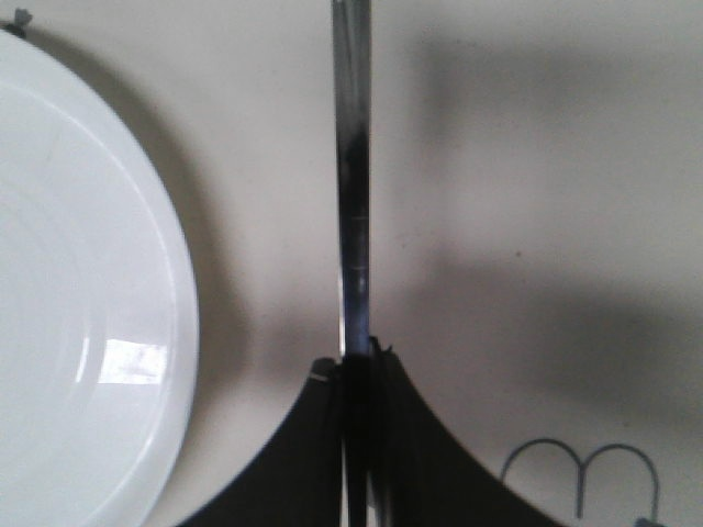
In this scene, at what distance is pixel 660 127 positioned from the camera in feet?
0.547

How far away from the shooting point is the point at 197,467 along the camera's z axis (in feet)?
0.560

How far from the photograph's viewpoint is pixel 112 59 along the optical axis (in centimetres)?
17.2

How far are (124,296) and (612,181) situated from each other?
15.4 centimetres

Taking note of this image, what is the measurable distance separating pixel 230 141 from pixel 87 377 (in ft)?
0.281

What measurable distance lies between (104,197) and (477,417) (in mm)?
133

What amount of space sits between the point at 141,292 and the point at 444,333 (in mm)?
94

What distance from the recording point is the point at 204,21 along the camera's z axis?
172 millimetres

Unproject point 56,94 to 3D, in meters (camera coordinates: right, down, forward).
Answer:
(-0.082, -0.044, 0.154)

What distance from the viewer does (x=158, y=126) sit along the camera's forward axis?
17.2 cm

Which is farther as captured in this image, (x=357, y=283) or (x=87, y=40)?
(x=87, y=40)

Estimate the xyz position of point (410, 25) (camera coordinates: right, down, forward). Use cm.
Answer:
(1.9, -7.0, 17.0)

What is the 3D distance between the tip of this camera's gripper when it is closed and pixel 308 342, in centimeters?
5.6

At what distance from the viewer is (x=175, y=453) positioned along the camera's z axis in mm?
156

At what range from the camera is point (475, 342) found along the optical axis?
168mm

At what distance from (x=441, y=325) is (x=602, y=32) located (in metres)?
0.103

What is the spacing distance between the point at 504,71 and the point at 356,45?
0.316ft

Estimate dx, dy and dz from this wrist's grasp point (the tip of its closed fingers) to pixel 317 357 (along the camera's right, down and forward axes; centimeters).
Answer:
(-1.2, 0.2, 5.4)

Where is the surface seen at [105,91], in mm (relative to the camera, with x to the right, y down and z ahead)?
(-76, -50, 172)

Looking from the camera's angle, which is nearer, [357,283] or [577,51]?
[357,283]

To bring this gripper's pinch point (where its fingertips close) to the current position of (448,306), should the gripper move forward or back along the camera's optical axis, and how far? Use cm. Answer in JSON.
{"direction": "forward", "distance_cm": 5.2}

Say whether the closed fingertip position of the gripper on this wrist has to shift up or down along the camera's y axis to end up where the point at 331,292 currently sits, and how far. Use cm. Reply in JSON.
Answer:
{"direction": "up", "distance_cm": 1.9}

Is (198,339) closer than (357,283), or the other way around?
(357,283)

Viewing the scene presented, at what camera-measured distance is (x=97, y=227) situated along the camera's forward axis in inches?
6.62

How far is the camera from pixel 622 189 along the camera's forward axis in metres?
0.167
